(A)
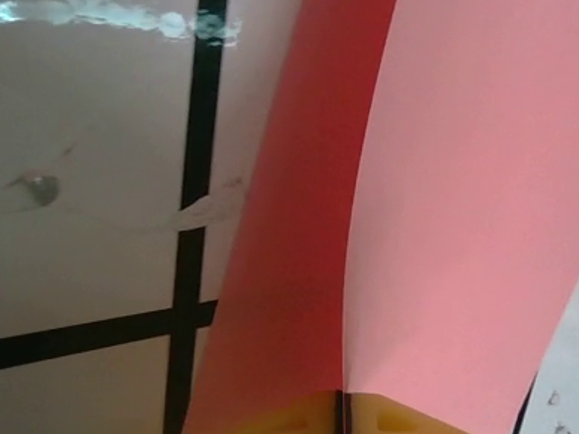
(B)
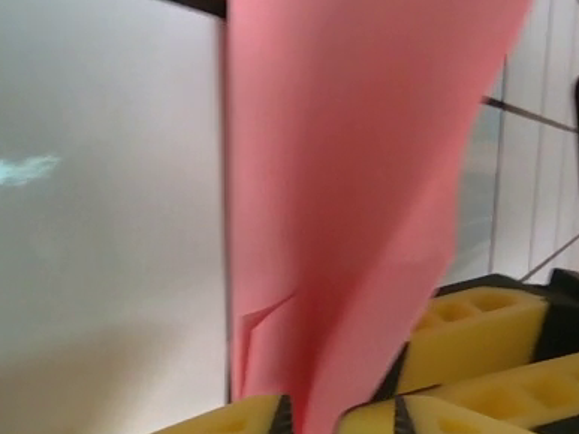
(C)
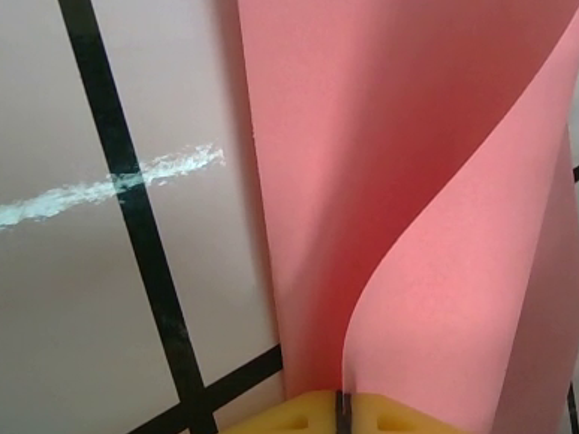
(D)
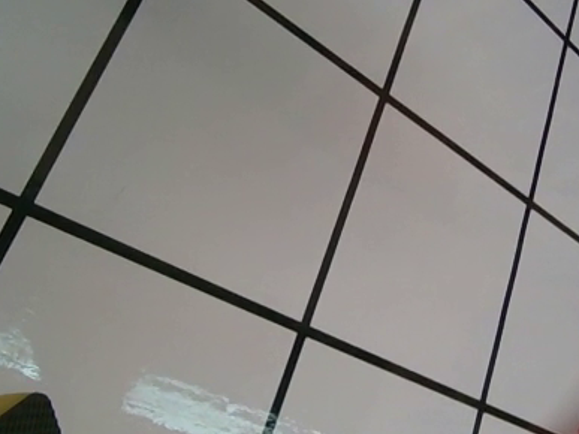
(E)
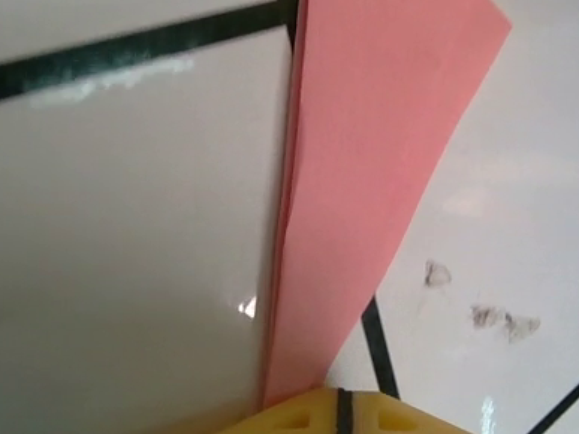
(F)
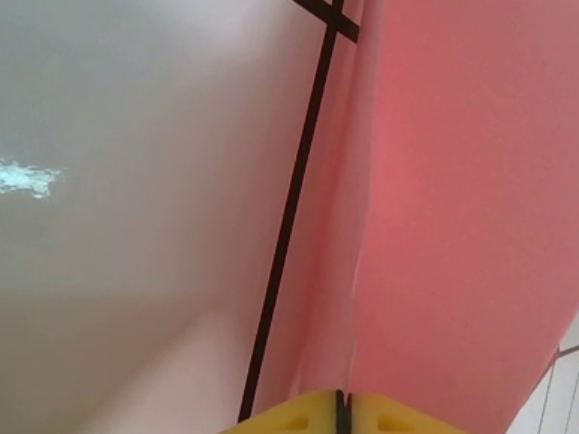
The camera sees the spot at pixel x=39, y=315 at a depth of 8.6 centimetres.
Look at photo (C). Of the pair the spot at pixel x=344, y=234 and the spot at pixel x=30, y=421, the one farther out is the spot at pixel x=344, y=234.
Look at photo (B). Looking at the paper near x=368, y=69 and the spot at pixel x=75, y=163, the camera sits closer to the spot at pixel x=75, y=163.
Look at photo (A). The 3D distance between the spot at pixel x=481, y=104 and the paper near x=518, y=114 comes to 1.2 centimetres.
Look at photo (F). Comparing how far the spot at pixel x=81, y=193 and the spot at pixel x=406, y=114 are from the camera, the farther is the spot at pixel x=406, y=114.
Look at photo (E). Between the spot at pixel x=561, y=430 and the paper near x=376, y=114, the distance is 9.4 centimetres.
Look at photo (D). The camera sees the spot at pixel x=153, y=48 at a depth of 19.3 centimetres.
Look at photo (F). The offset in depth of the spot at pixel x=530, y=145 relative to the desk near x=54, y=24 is 4.6 centimetres.
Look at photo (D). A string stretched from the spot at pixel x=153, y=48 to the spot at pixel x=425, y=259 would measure 13.4 centimetres.
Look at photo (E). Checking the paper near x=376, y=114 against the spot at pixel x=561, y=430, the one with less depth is the paper near x=376, y=114.
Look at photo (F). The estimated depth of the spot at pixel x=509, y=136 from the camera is 12.7 centimetres.
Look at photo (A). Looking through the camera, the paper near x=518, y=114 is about 10.9 centimetres away.
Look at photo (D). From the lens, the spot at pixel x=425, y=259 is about 24.4 centimetres away.
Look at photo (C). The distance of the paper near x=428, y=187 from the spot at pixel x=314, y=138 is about 2.1 centimetres.
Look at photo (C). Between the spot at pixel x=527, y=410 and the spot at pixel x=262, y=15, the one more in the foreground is the spot at pixel x=262, y=15.
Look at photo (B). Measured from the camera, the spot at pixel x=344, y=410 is 11.9 centimetres away.
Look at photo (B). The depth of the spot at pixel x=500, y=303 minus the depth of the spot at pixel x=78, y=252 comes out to 6.5 centimetres.
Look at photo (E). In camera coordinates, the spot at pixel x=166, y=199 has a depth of 7.7 centimetres.
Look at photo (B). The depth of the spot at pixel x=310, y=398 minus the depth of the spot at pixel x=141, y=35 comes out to 3.9 centimetres.
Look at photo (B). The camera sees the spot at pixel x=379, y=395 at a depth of 13.4 centimetres.
